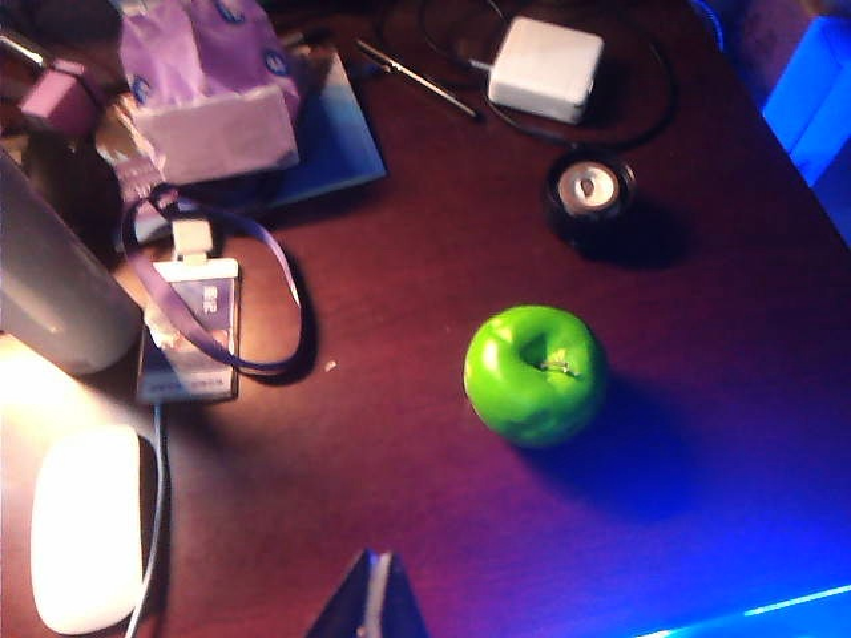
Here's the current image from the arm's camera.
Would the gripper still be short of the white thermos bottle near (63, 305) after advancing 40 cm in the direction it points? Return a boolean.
false
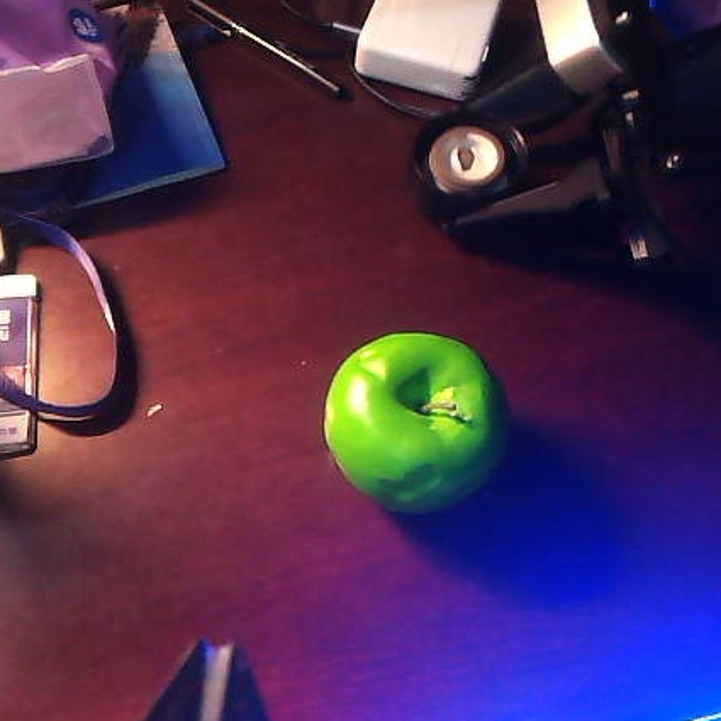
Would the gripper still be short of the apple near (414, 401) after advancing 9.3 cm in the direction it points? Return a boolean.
true
